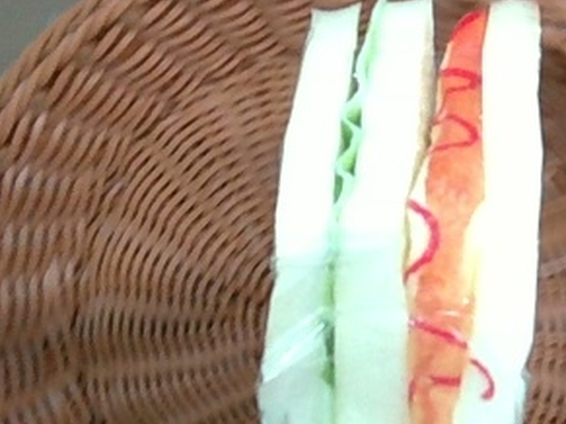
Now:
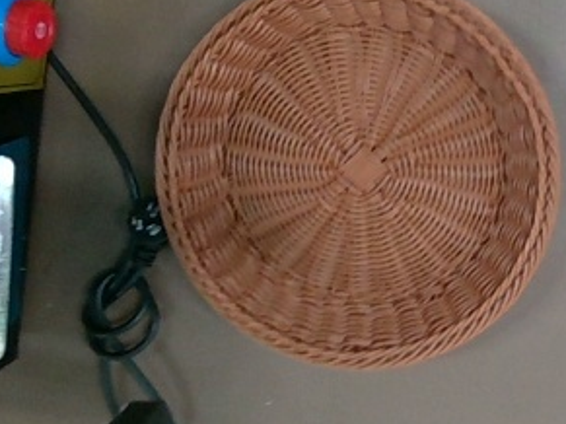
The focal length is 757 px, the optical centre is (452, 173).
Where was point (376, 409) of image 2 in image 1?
out of view
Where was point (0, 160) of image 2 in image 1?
out of view
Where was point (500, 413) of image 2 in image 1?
out of view
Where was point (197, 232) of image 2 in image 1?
out of view
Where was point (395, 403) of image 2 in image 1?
out of view
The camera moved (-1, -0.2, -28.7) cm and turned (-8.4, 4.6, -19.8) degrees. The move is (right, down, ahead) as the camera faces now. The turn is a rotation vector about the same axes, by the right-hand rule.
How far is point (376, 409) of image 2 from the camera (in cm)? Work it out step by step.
In image 1: out of view, so can't triangulate
Depth ≈ 63.3 cm
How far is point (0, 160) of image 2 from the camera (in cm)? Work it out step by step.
In image 1: out of view, so can't triangulate
Depth ≈ 49.7 cm
